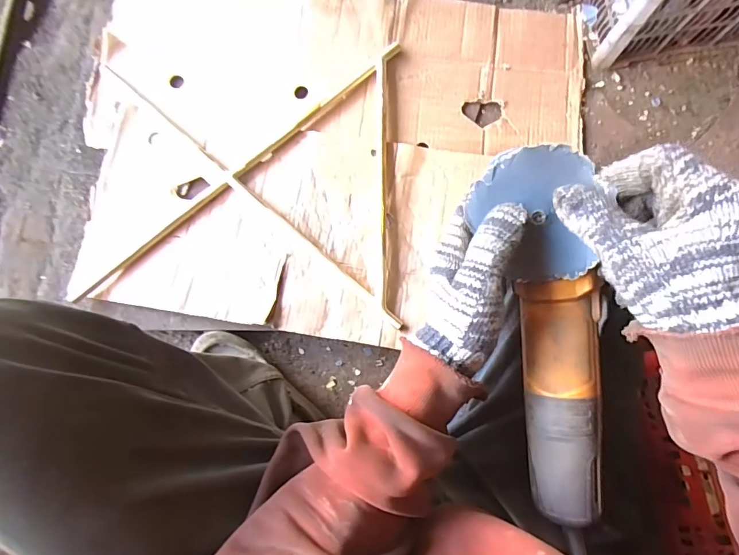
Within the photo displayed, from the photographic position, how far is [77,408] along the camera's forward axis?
246mm

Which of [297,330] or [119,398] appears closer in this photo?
[119,398]

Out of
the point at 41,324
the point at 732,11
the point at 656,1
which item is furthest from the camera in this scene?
the point at 732,11

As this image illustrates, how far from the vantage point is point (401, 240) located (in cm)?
64.8

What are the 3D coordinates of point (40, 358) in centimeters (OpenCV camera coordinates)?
(-19.7, 4.8, 24.4)

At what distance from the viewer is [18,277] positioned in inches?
26.56

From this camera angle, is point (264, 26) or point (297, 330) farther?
point (264, 26)

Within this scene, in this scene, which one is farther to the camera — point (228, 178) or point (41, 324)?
point (228, 178)

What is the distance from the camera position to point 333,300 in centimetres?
63.3

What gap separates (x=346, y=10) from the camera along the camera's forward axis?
2.304ft

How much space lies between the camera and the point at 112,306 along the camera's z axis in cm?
62.7

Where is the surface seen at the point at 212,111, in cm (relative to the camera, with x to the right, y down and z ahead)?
(-26.3, -27.8, 68.4)

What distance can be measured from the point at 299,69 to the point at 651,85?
598mm

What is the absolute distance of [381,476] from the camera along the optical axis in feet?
0.89

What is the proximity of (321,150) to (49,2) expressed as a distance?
0.59 metres

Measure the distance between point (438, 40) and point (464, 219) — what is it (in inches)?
20.58

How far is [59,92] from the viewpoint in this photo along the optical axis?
28.44 inches

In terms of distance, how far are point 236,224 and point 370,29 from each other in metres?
0.40

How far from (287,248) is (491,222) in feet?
1.35

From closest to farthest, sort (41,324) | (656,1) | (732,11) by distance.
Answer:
(41,324), (656,1), (732,11)

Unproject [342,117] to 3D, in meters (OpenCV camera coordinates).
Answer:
(-0.045, -0.267, 0.682)

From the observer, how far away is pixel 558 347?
1.068 ft

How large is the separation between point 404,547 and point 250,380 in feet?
0.92
